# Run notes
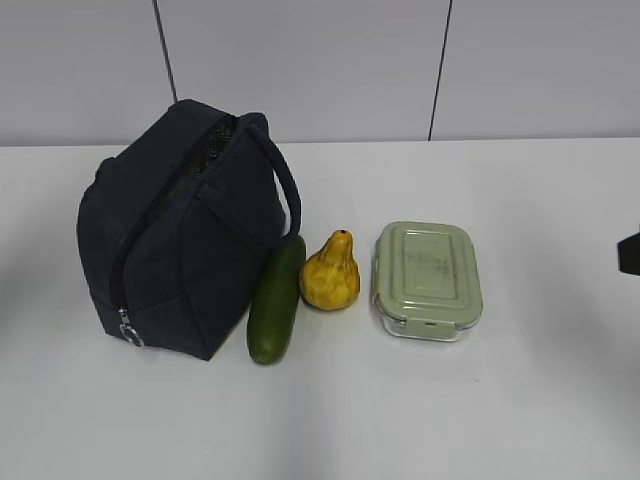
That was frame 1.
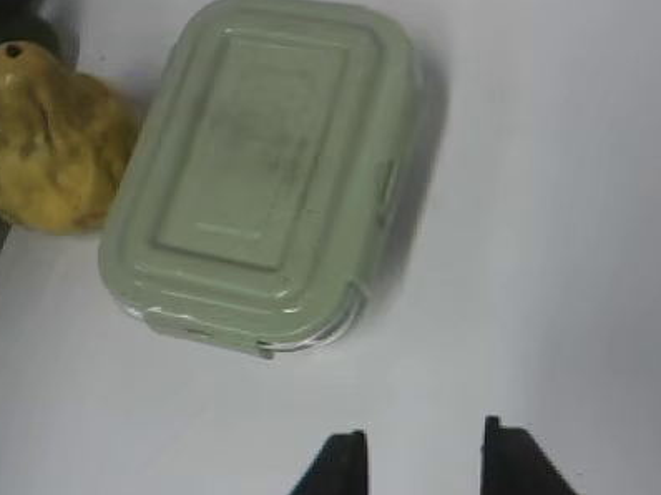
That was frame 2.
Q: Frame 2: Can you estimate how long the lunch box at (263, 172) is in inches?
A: About 5.8 inches.
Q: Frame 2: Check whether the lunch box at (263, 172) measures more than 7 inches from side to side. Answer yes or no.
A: No.
